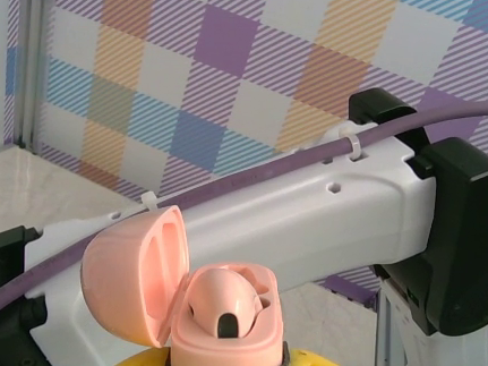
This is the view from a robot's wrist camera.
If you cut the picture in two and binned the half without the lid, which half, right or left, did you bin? right
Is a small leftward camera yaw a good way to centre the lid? yes
